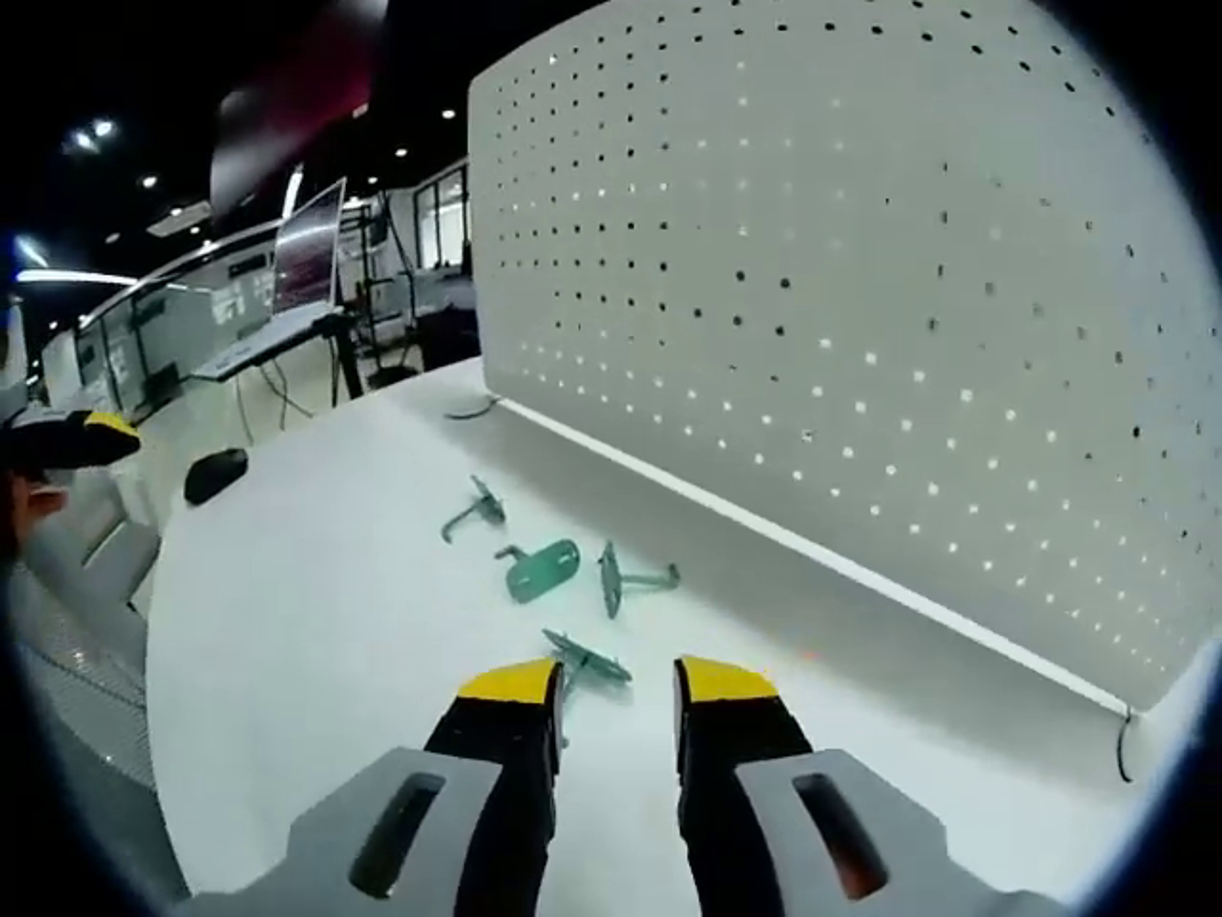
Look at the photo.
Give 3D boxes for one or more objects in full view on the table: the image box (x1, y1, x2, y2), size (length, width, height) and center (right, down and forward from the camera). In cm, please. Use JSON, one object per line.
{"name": "green plastic hook", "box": [600, 541, 680, 619], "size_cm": [3.9, 3.2, 1.9], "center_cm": [1.6, 6.4, 19.9]}
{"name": "green plastic hook", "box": [495, 539, 580, 604], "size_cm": [4.2, 1.5, 2.3], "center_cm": [-3.5, 6.0, 20.4]}

